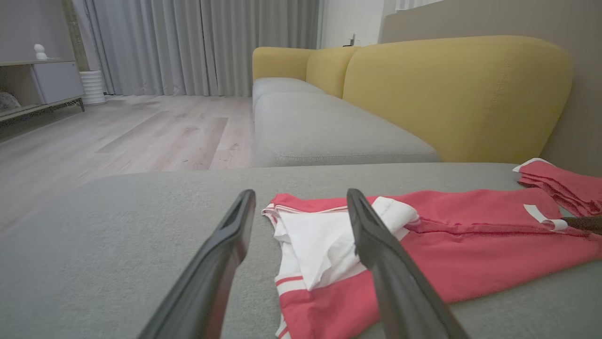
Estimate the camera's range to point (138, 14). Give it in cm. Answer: approx. 282.7cm
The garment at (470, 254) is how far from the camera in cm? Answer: approx. 23.3cm
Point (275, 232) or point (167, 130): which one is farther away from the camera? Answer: point (167, 130)
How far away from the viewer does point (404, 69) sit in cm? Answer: approx. 93.9cm
